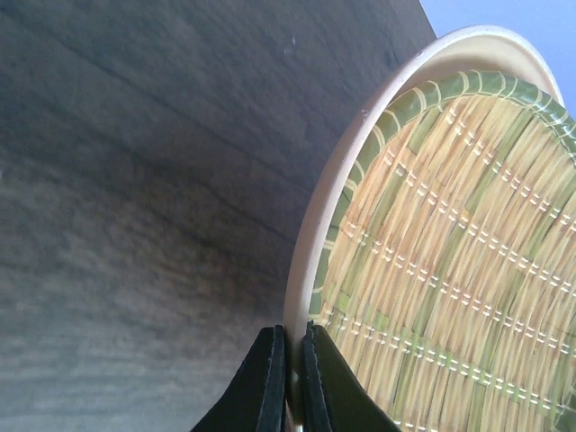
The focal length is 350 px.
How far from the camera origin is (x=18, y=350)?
10.4 centimetres

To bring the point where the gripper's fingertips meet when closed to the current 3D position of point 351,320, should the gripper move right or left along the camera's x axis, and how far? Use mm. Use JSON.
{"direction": "right", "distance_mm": 20}

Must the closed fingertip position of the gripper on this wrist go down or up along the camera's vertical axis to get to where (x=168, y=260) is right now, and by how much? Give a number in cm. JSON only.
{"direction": "up", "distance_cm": 1.8}

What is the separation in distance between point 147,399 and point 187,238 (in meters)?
0.064

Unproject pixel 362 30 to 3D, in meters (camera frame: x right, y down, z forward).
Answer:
(0.051, -0.135, 0.250)

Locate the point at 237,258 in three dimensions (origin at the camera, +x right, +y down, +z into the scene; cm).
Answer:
(-2.6, 1.9, 16.8)

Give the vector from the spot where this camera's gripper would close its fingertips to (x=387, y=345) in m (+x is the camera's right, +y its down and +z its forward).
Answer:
(0.036, 0.014, 0.041)

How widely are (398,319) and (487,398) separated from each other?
0.235ft

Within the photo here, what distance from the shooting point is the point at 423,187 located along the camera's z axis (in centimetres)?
13.6

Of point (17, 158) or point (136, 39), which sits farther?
point (136, 39)

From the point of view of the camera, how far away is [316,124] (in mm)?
212

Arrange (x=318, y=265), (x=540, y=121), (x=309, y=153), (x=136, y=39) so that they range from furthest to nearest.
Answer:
(x=309, y=153) → (x=540, y=121) → (x=136, y=39) → (x=318, y=265)

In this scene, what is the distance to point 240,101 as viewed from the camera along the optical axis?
0.167 metres

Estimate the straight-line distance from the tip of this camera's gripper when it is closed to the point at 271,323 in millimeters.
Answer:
94

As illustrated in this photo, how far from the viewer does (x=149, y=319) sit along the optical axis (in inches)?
5.32

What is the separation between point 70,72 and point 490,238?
0.182 metres

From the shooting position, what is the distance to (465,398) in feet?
0.522

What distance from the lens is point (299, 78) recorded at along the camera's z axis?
19.9 cm

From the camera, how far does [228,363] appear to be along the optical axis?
0.165m

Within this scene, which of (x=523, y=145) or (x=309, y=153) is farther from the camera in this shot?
(x=309, y=153)

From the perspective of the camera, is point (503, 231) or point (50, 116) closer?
point (50, 116)

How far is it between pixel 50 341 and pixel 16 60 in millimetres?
86

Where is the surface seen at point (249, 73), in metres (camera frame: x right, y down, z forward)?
(-0.020, -0.071, 0.171)

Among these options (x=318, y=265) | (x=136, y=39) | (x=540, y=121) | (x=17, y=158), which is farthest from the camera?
(x=540, y=121)

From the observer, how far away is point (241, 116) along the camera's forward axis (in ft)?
0.550

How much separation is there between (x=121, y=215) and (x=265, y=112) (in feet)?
0.293

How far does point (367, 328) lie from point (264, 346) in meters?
0.062
